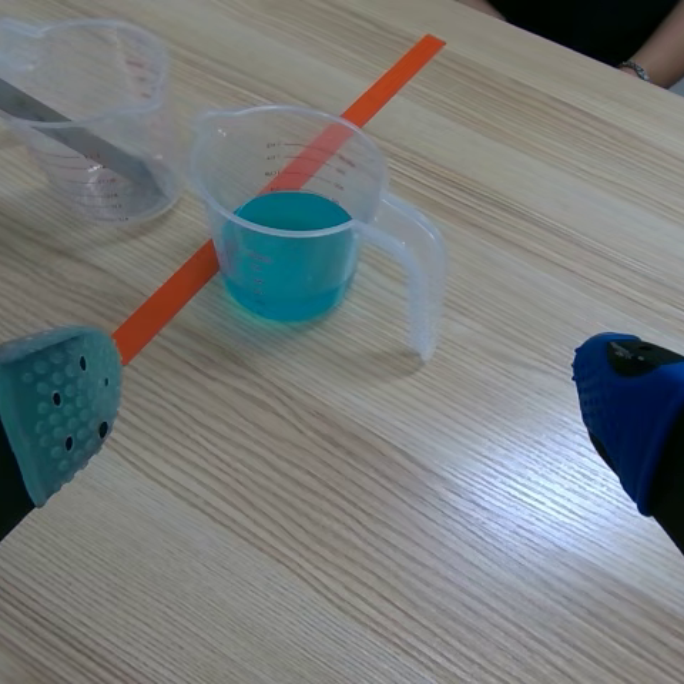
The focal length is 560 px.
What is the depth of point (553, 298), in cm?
35.7
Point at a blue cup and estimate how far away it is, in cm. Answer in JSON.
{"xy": [292, 214], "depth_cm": 32.6}
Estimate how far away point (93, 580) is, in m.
0.25
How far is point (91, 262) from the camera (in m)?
0.33
